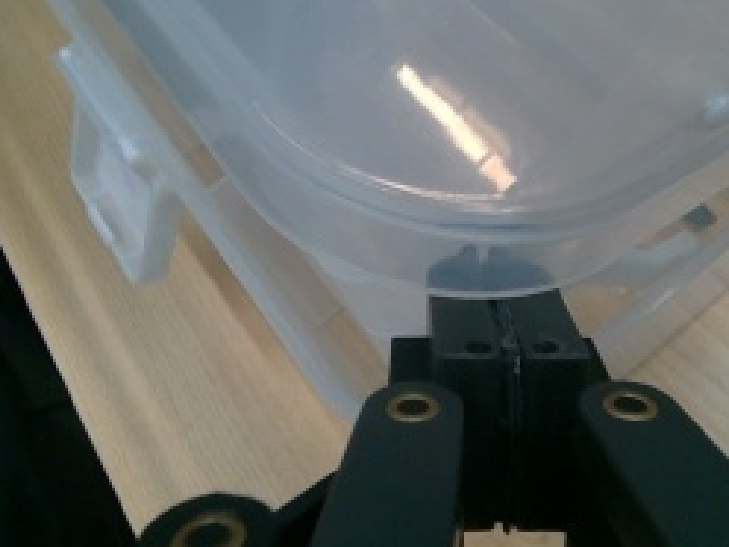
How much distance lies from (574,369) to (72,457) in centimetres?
26.2

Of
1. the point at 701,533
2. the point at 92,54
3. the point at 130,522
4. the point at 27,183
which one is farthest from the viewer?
the point at 27,183

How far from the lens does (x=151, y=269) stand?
225 millimetres

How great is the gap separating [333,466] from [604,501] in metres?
0.188

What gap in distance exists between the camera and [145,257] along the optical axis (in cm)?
22.1

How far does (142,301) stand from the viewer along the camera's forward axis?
0.293m

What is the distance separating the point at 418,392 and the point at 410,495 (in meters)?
0.017

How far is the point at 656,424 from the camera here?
6.4 centimetres

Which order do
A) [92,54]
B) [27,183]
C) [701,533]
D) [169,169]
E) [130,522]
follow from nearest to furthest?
1. [701,533]
2. [169,169]
3. [92,54]
4. [130,522]
5. [27,183]

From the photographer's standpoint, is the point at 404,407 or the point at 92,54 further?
the point at 92,54

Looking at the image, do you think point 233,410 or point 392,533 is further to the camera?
point 233,410

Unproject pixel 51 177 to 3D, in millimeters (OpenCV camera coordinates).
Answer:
(-158, -49, 340)

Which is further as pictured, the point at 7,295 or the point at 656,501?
the point at 7,295

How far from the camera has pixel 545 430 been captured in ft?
0.252

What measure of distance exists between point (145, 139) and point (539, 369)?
0.512ft

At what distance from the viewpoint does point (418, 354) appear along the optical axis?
0.298 feet

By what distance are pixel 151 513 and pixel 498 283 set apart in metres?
0.203

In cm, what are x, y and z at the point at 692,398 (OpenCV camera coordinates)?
(11.8, 4.5, 21.9)

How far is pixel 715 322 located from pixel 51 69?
36.9 centimetres

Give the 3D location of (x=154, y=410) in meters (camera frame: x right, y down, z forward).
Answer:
(-0.083, 0.055, 0.268)

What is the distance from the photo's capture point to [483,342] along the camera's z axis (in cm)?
8.1

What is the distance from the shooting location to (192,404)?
0.265 meters

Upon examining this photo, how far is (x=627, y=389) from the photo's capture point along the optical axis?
71mm
